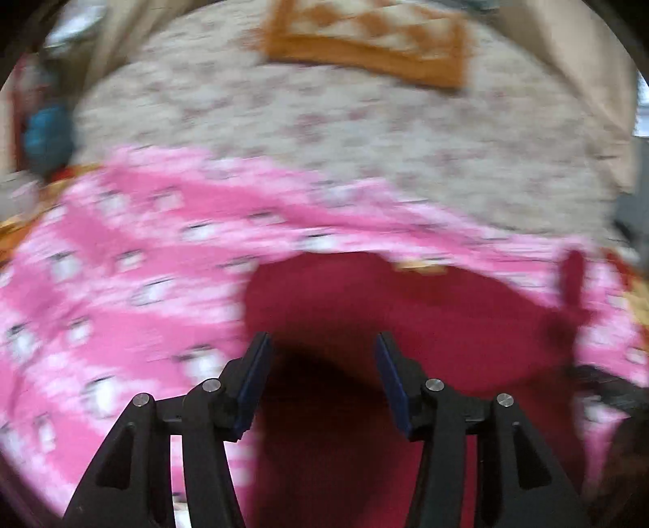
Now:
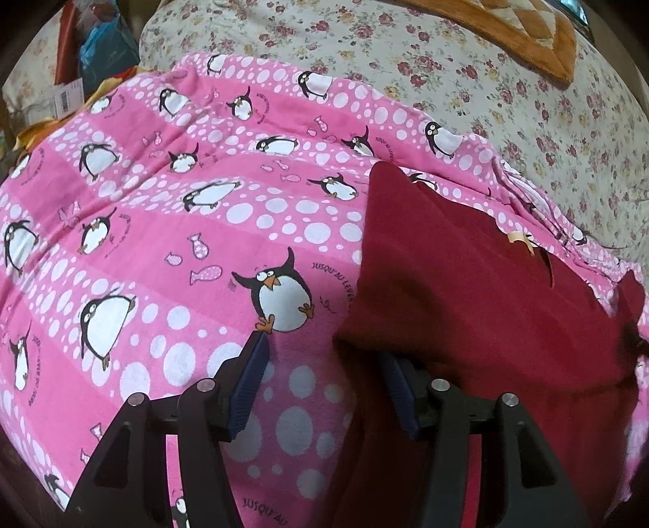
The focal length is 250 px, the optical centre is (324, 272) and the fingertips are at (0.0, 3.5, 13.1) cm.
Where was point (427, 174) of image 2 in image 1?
[324, 228]
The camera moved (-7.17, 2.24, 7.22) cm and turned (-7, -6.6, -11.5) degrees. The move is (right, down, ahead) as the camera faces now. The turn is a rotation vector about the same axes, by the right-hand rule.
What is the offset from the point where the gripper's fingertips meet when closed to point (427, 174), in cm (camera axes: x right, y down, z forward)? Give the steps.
Match in image 1: (324, 228)
Lens distortion: too large to triangulate
Depth by eye ≈ 29.2 cm
Right of the camera ≈ 13.5 cm
Down from the camera ≈ -13.0 cm
Offset = (right, down, depth) − fingertips = (13.5, -13.0, 29.2) − (0.0, 3.5, 13.1) = (13.5, -16.5, 16.1) cm
Between the fingers? no
